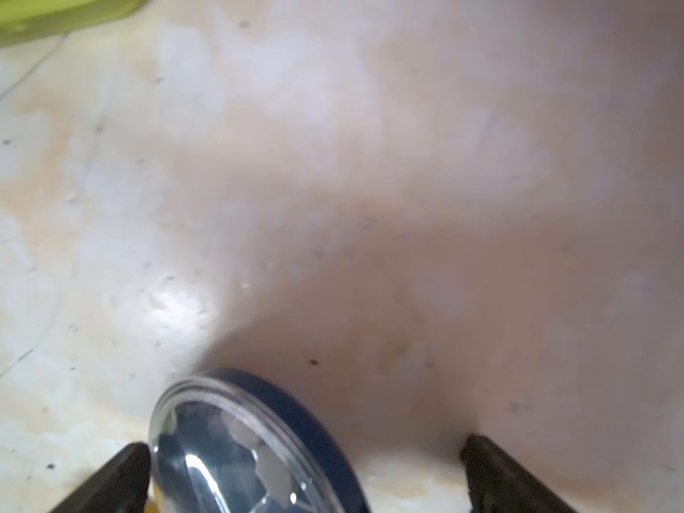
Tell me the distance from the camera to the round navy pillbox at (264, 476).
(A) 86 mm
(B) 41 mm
A

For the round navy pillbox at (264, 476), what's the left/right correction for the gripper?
11 mm to the left

